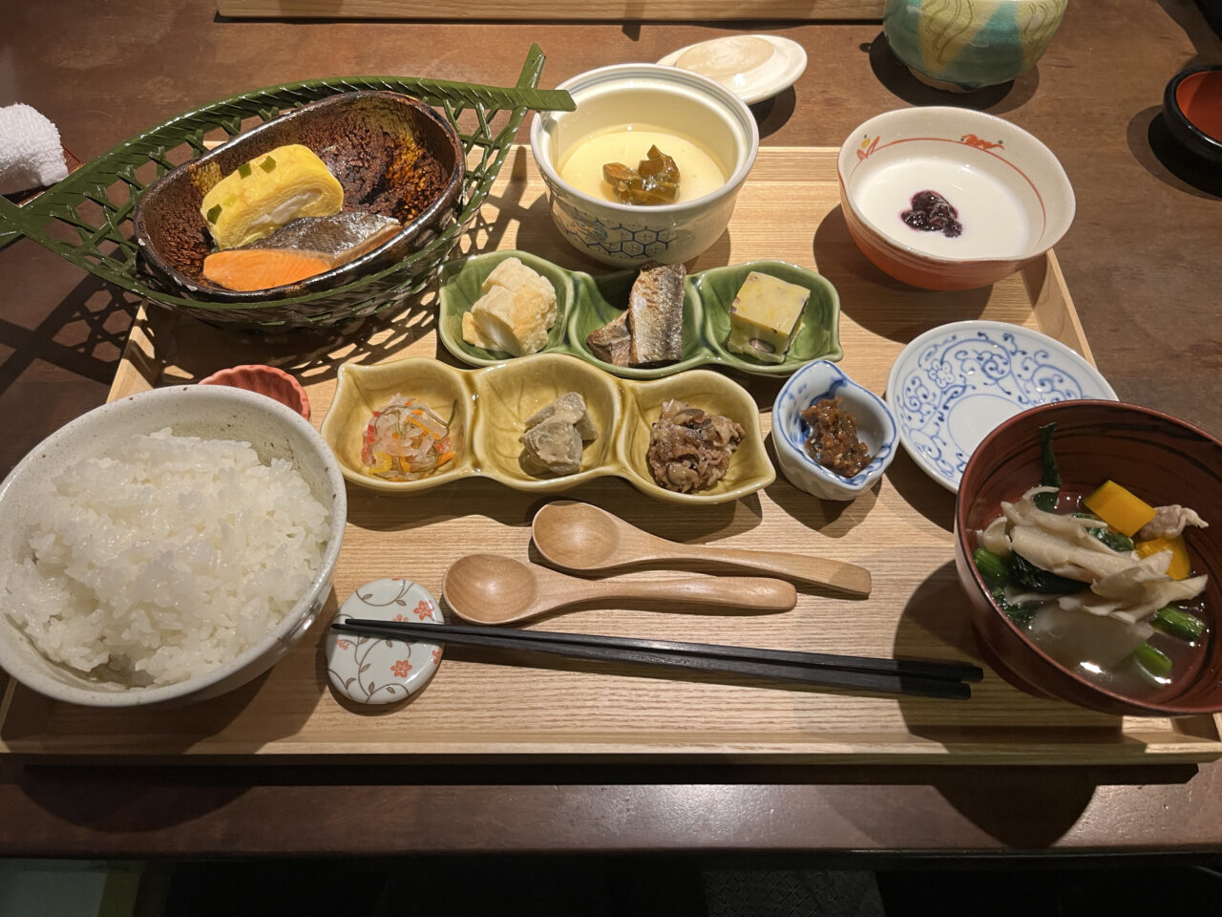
Question: The yellow three-section dish at (520, 397) vs the small wooden spoon at (554, 590), which is nearer the lens?
Answer: the small wooden spoon

Question: Is the orange-rimmed bowl at (968, 180) less than 16 cm out from the lens? (Y/N)
Answer: N

Question: Does the brown glazed fish plate at (354, 153) appear deeper in the image than the black chopsticks at (698, 657)? (Y/N)
Answer: Y

Question: Which lies at a shorter distance from the camera: the point at (618, 363) or the point at (770, 617)?
Answer: the point at (770, 617)

Question: Along the viewing direction, how far away is the point at (104, 350)? (Unit: centimeters) Roughly is fine.
Answer: 36 cm

